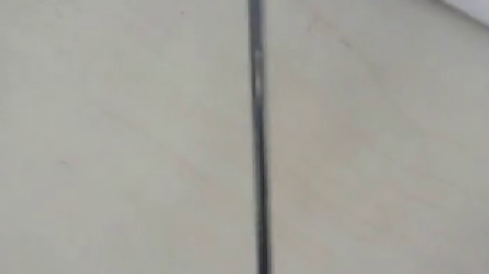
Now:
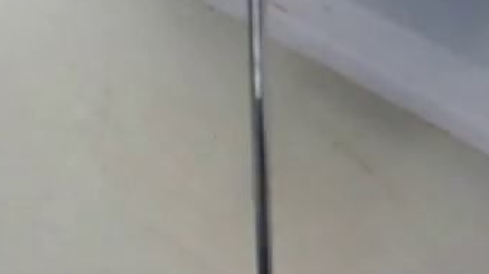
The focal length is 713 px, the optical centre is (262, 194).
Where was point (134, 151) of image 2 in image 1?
[97, 28]
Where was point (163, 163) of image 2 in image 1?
[129, 41]
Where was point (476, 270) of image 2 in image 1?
[468, 155]
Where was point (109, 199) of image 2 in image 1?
[71, 82]
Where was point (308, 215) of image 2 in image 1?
[288, 97]
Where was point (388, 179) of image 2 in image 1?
[376, 56]
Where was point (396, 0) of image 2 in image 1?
out of view
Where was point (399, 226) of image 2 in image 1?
[387, 109]
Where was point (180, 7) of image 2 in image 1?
out of view
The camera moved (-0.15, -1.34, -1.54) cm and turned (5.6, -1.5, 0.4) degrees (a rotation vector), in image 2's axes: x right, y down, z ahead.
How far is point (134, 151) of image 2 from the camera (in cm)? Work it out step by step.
Match in image 1: (97, 28)
Lens distortion: small
Without the rotation = (97, 28) rotated by (-5.6, 1.5, -0.4) degrees = (118, 102)
Parallax in y = 102 - 151 = -49 px
Pixels from centre = 102 - 194 = -92 px
Depth = (focal length * move down - pixels from centre * move ahead) / parallax = (713 * (-1.34) - (-92) * (-1.54)) / (-49) = (-955.42 - 141.68) / (-49) = -1097.1 / (-49) = 22.4 cm
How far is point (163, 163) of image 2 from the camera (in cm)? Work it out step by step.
Match in image 1: (129, 41)
Lens distortion: small
Without the rotation = (129, 41) rotated by (-5.6, 1.5, -0.4) degrees = (149, 114)
Parallax in y = 114 - 163 = -49 px
Pixels from centre = 114 - 194 = -80 px
Depth = (focal length * move down - pixels from centre * move ahead) / parallax = (713 * (-1.34) - (-80) * (-1.54)) / (-49) = (-955.42 - 123.2) / (-49) = -1078.62 / (-49) = 22.0 cm
